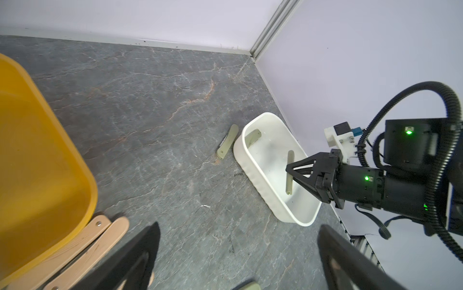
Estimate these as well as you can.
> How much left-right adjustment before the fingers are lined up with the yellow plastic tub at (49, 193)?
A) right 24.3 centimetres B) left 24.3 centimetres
B
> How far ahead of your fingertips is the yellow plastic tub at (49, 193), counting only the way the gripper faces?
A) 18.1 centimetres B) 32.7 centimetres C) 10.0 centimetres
C
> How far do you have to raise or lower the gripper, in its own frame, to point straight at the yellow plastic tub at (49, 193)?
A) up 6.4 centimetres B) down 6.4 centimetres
B
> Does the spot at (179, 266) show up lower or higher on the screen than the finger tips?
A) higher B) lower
B
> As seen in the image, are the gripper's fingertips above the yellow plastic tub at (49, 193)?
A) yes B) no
B
